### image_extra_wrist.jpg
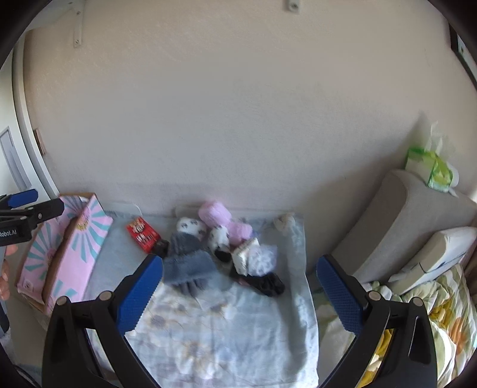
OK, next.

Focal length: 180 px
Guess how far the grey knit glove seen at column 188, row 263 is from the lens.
29.9 cm.

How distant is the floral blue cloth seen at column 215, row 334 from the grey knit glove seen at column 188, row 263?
14.3 cm.

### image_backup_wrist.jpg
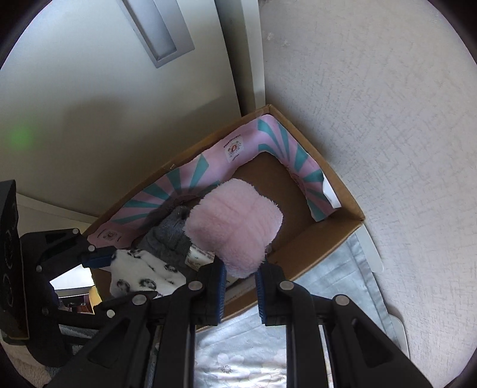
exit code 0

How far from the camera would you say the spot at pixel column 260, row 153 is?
26.5 cm.

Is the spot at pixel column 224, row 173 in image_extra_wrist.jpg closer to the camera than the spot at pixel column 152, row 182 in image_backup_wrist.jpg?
Nope.

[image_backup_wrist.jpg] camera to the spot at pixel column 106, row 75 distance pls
10.3 cm.

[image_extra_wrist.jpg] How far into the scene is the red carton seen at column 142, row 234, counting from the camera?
36.9 cm.

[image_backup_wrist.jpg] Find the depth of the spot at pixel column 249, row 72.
18.0 cm.

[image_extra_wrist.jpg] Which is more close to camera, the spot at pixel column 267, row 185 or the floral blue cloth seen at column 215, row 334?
The floral blue cloth seen at column 215, row 334.

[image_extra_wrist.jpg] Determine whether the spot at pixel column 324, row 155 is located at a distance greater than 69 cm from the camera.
Nope.

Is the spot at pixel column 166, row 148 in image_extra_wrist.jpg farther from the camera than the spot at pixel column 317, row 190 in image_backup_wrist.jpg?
Yep.

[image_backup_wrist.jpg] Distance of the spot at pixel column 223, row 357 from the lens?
21.7 cm.

